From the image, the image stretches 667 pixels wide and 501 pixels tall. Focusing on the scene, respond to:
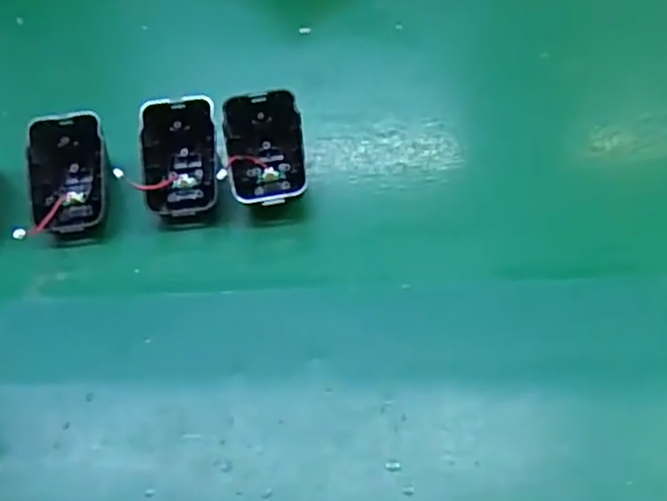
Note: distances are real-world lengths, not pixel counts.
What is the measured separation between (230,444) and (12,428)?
0.356 feet

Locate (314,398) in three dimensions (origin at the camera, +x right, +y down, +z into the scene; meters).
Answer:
(-0.009, 0.070, 0.326)

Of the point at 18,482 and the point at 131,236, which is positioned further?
the point at 131,236

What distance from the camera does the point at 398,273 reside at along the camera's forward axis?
1.198 ft

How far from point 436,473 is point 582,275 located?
13.2 centimetres

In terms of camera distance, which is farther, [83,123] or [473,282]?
[83,123]

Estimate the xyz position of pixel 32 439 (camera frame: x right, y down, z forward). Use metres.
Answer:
(-0.143, 0.090, 0.328)

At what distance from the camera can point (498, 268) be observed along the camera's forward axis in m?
0.366

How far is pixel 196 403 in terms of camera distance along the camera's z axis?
0.331 meters

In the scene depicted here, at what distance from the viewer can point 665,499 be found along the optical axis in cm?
28.6

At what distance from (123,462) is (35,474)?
42 mm

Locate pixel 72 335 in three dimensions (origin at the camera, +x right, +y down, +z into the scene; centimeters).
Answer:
(-13.6, 4.4, 36.0)

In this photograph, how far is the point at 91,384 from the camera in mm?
342

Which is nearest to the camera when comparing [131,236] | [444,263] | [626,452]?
[626,452]

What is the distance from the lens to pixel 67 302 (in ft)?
1.230

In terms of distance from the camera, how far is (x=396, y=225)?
38.6 cm

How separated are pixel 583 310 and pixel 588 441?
69mm

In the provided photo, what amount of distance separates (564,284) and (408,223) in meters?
0.089

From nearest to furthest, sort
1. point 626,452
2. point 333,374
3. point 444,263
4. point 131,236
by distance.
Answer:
point 626,452 → point 333,374 → point 444,263 → point 131,236

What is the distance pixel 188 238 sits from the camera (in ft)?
1.311

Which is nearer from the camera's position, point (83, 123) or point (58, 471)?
point (58, 471)

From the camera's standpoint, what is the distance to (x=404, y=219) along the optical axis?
1.278ft
